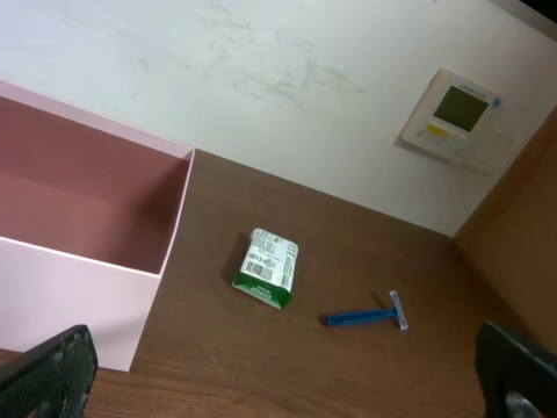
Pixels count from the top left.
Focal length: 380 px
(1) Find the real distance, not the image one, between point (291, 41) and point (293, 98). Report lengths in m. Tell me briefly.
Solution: 0.082 m
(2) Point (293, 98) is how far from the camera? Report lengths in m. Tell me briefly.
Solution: Approximately 0.584 m.
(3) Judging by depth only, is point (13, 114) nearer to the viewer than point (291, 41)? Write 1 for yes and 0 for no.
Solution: 1
